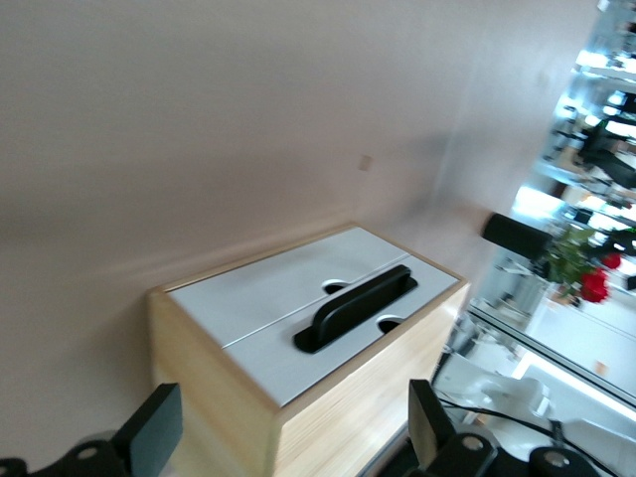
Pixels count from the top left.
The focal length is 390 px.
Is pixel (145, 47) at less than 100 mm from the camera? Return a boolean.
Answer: false
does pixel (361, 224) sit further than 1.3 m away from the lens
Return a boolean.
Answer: false
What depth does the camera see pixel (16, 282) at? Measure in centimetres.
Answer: 30.1
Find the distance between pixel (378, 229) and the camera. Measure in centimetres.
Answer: 71.4
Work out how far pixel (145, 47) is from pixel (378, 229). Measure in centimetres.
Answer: 49.8
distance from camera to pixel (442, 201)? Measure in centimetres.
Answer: 88.9
